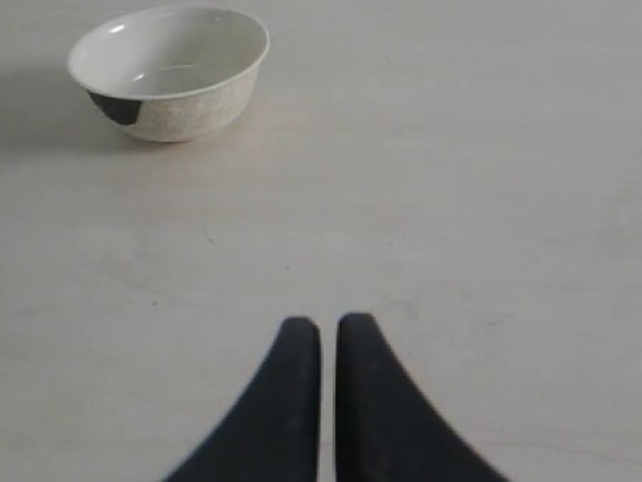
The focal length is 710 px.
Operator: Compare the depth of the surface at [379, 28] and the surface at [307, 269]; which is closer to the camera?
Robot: surface at [307, 269]
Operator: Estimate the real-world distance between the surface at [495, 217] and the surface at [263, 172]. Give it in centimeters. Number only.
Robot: 14.0
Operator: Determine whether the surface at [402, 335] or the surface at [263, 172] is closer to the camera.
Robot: surface at [402, 335]
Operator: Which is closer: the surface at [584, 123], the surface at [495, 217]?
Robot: surface at [495, 217]
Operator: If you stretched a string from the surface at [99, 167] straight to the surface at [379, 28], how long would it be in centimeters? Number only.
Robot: 25.9
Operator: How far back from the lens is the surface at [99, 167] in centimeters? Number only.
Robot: 44.6
